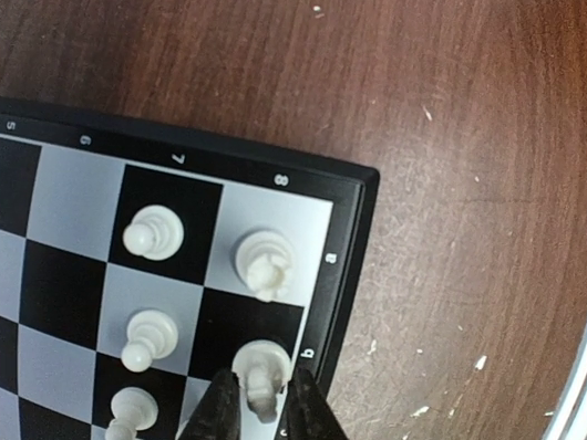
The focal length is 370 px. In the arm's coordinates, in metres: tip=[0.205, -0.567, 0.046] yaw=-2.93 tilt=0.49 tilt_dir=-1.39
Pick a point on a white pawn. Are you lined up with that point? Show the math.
White pawn: at (152, 330)
Where the gripper would land: (263, 385)
Gap right in the image: about -0.033 m
Gap up in the image: about 0.012 m
Image right, in the arm's axes = (cos(yaw), sin(yaw)) = (cos(-2.93), sin(-2.93)) = (-0.978, -0.210)
Image up, in the arm's axes = (-sin(yaw), cos(yaw)) = (0.210, -0.978)
Move = gap right * image right + gap up * image up = -0.033 * (-0.978, -0.210) + 0.012 * (0.210, -0.978) = (0.035, -0.005) m
Goal = tip + move = (0.205, -0.567) + (0.035, -0.005) = (0.240, -0.572) m
Length of the move = sqrt(0.035^2 + (-0.005)^2) = 0.035 m
Lined up (within 0.02 m)? 0.035 >= 0.02, so no
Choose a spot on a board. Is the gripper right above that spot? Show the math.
Board: at (21, 286)
Where the gripper would land: (263, 385)
Gap right in the image: about -0.083 m
Gap up in the image: about 0.021 m
Image right, in the arm's axes = (cos(yaw), sin(yaw)) = (cos(-2.93), sin(-2.93)) = (-0.978, -0.210)
Image up, in the arm's axes = (-sin(yaw), cos(yaw)) = (0.210, -0.978)
Move = gap right * image right + gap up * image up = -0.083 * (-0.978, -0.210) + 0.021 * (0.210, -0.978) = (0.086, -0.003) m
Goal = tip + move = (0.205, -0.567) + (0.086, -0.003) = (0.291, -0.570) m
Length of the move = sqrt(0.086^2 + (-0.003)^2) = 0.086 m
Lined up (within 0.02 m)? 0.086 >= 0.02, so no
